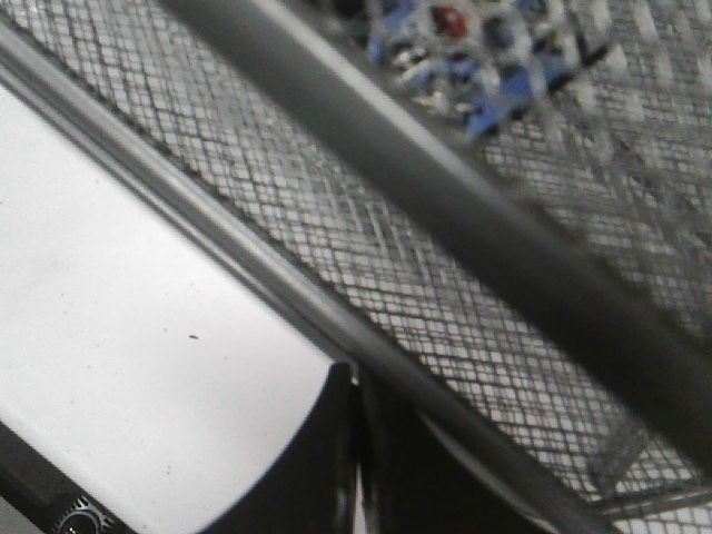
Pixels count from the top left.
[request] Would you say the spot at (646,278) is behind the spot at (270,371), depth-wise, from the camera's view?
[reply] no
[request] what depth is the spot at (326,482) at
A rough figure will do. Tell me briefly.
[reply] Approximately 3 in.
[request] Between the spot at (655,453) and the spot at (355,25), which is nearer the lens? Answer in a sentence.
[reply] That would be the spot at (355,25).
[request] Depth to the spot at (162,41), please. A rough figure will do. Answer in a sentence.
[reply] Its depth is about 9 in.
